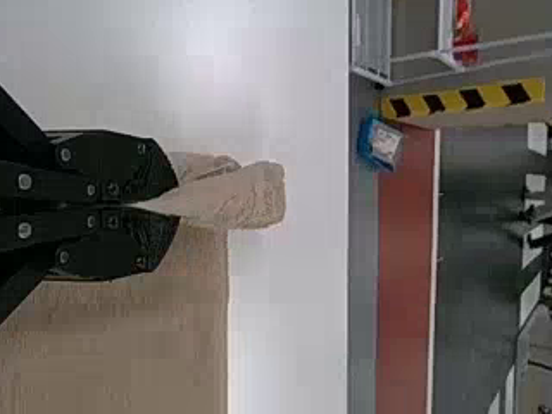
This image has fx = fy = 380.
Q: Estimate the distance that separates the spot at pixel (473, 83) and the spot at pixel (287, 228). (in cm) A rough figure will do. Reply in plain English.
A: The segment joining the spot at pixel (473, 83) and the spot at pixel (287, 228) has a length of 174 centimetres.
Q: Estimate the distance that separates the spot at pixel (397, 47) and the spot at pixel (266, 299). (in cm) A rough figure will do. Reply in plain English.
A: The segment joining the spot at pixel (397, 47) and the spot at pixel (266, 299) has a length of 198 centimetres.
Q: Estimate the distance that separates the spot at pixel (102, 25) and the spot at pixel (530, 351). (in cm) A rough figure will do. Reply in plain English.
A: The segment joining the spot at pixel (102, 25) and the spot at pixel (530, 351) has a length of 713 centimetres.
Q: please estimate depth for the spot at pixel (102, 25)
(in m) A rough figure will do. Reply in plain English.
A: Looking through the camera, the spot at pixel (102, 25) is about 0.24 metres away.
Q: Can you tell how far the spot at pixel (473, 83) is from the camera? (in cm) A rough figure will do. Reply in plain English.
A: Seen from the camera, the spot at pixel (473, 83) lies at a depth of 171 centimetres.
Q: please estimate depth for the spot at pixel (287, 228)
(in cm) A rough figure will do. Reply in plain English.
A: The z-distance from the camera to the spot at pixel (287, 228) is 37 centimetres.
